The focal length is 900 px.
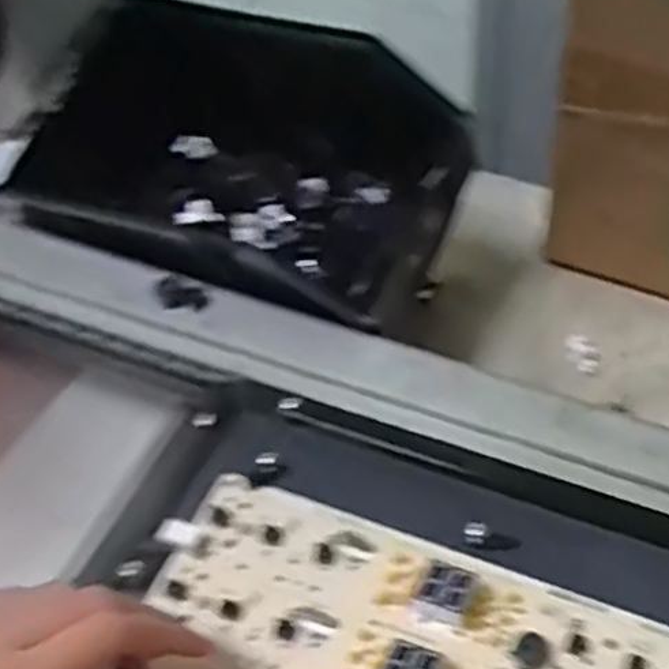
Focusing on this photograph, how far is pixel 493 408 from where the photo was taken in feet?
1.441

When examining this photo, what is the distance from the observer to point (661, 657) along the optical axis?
0.367 m

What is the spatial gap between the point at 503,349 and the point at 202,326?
20.4 cm

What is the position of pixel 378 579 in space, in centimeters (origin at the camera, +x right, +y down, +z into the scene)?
(2.0, 11.3, 40.7)

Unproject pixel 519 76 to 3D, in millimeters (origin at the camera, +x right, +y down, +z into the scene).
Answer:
(164, -221, 813)

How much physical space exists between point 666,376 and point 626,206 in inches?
4.61

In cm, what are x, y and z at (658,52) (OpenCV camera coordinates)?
(18.1, -15.6, 50.9)

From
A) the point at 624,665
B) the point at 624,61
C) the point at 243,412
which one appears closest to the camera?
the point at 624,665

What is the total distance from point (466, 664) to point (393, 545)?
0.216ft

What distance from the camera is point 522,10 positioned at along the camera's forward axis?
778 mm

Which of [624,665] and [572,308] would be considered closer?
[624,665]

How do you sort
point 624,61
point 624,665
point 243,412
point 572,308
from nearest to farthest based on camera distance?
point 624,665 → point 243,412 → point 624,61 → point 572,308

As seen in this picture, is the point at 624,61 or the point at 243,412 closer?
the point at 243,412

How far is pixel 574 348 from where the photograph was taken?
60.2 cm

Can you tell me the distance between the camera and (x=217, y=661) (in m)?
0.393

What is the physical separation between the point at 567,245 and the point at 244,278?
253mm

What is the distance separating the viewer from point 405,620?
1.300ft

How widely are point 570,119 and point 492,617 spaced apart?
12.95 inches

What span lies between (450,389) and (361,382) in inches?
1.89

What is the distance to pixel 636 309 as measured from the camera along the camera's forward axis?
62.3cm

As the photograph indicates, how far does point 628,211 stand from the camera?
0.600m

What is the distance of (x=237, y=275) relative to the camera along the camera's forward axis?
50.9 centimetres
